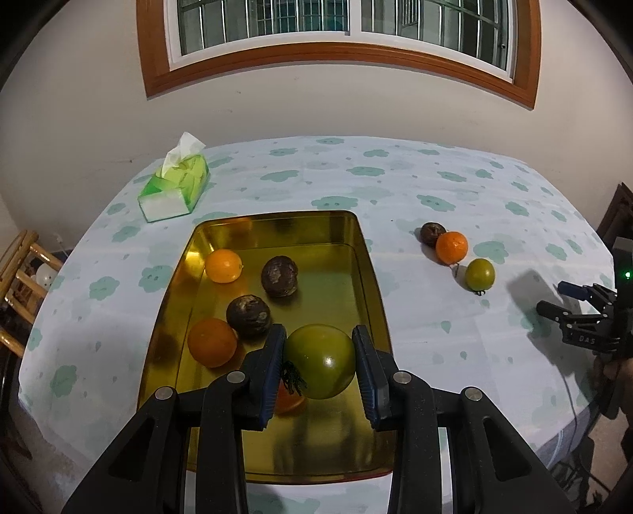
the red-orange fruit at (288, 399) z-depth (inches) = 6.0
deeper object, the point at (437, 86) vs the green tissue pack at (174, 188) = point at (437, 86)
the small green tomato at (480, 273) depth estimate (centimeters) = 21.6
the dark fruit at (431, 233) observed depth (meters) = 0.274
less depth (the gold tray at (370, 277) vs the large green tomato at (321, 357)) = large green tomato
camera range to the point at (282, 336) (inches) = 4.3
